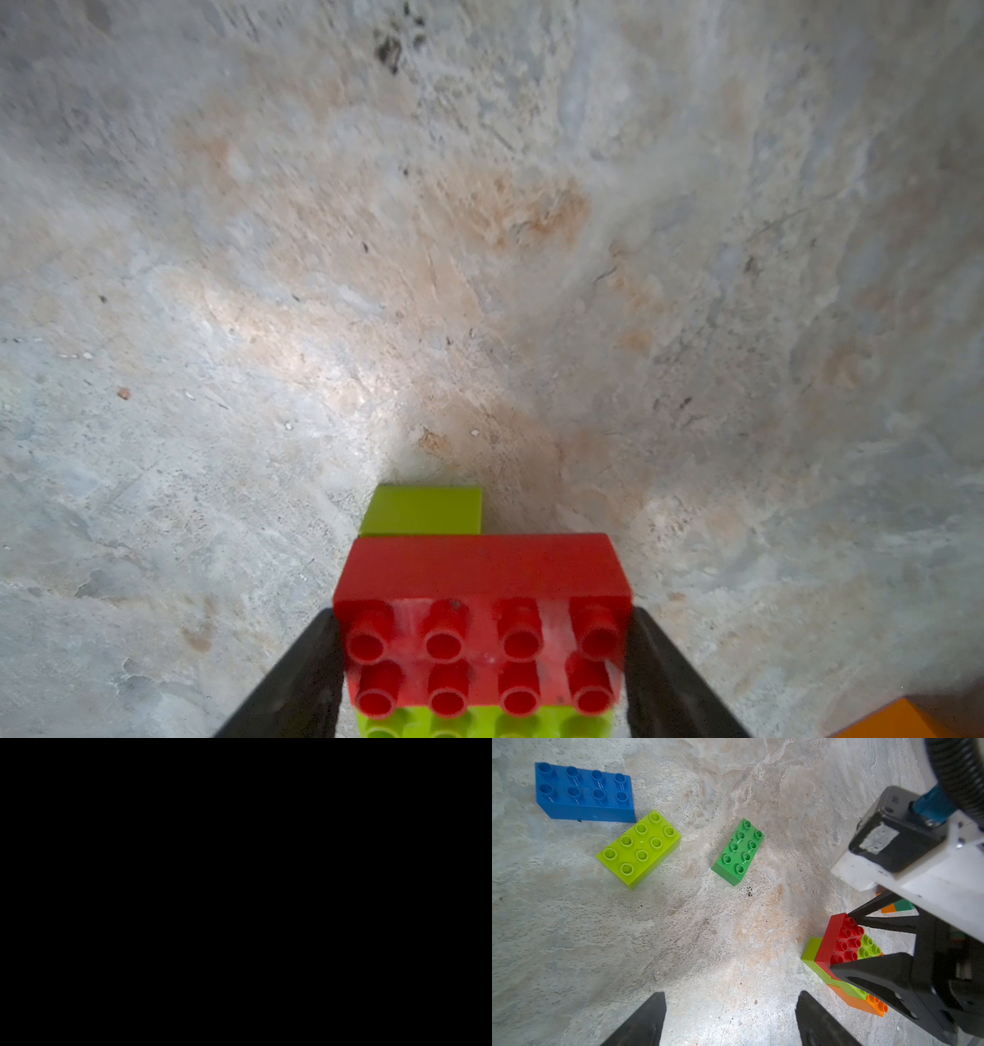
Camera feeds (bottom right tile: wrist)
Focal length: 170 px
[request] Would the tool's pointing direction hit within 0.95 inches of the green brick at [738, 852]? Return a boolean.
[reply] False
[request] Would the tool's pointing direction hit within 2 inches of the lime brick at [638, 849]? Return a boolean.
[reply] False
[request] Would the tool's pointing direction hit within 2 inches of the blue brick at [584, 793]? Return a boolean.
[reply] False
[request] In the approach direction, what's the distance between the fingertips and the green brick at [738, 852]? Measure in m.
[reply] 0.116 meters.
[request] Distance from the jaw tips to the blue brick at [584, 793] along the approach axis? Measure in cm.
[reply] 9.2 centimeters.
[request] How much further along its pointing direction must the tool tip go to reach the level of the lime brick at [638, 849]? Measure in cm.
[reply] 8.1 centimeters.
